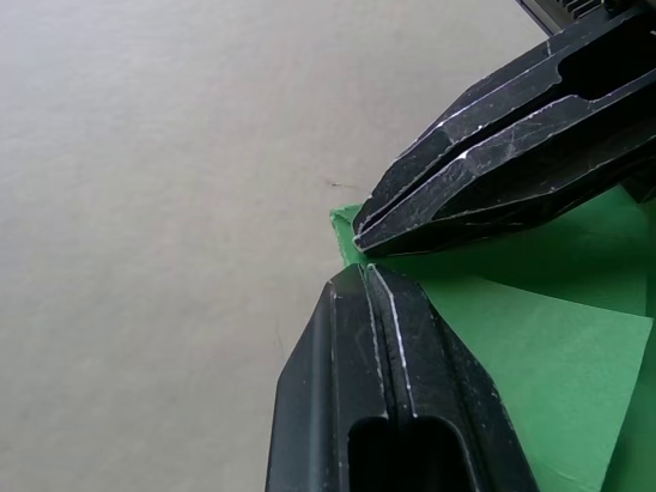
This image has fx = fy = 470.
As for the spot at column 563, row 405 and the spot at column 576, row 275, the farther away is the spot at column 576, row 275.
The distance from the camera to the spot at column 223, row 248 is 10.9 centimeters.
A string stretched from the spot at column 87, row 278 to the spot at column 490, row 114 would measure 9.1 centimeters.
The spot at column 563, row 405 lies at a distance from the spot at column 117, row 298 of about 9.0 centimeters.
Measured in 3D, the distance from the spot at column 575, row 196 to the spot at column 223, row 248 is 7.7 centimeters.
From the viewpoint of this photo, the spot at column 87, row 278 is 10.1 centimeters away.
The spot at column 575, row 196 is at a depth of 9.6 centimeters.
